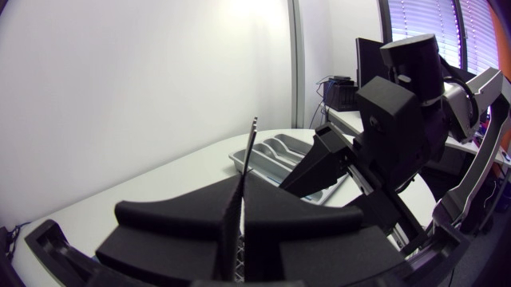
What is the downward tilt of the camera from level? 26 degrees
